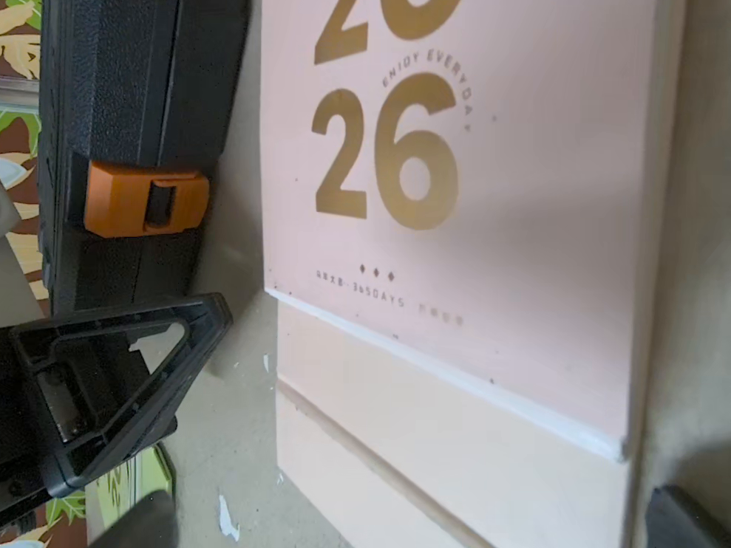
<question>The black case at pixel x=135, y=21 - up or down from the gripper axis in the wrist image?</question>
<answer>up</answer>
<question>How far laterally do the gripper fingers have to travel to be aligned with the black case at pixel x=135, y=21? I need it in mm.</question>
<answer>115 mm left</answer>
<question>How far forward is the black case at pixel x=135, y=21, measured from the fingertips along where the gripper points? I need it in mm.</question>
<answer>around 155 mm</answer>
